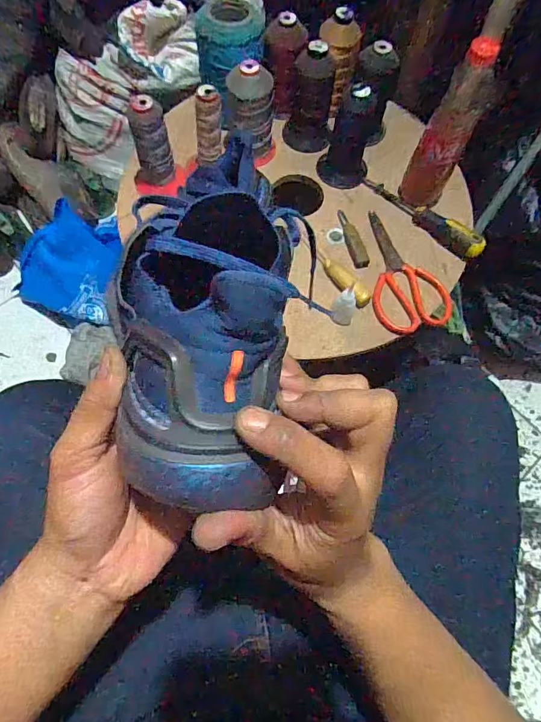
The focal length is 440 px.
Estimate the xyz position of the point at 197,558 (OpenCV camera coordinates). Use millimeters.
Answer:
(-67, 182, 409)

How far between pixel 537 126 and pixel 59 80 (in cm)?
94.1

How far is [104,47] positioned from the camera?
36.98 inches

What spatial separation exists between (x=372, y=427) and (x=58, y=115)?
1.100 m

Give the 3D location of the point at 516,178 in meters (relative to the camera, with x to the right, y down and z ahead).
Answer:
(0.414, -0.307, 0.747)

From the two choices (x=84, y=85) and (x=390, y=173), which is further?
(x=84, y=85)

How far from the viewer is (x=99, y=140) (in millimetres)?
976

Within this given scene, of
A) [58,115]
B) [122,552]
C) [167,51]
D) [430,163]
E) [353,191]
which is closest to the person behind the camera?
[122,552]

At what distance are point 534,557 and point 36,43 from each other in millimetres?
1377

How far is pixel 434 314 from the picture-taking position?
0.620 m

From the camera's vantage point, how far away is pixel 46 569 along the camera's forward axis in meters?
0.238

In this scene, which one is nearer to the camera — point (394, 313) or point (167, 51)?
point (394, 313)

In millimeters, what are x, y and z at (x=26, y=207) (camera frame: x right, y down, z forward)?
(-553, -347, 1006)

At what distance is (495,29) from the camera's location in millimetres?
637

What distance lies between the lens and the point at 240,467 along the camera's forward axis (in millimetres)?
200

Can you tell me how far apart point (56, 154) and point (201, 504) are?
3.516 feet

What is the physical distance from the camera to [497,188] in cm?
77.2

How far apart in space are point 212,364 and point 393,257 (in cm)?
51.7

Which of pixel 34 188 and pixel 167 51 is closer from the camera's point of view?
pixel 167 51

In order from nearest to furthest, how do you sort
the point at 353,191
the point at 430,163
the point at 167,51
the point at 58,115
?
the point at 430,163, the point at 353,191, the point at 167,51, the point at 58,115

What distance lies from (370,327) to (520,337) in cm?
46.8

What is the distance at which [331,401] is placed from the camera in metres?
0.220

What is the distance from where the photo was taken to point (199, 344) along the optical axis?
195 millimetres
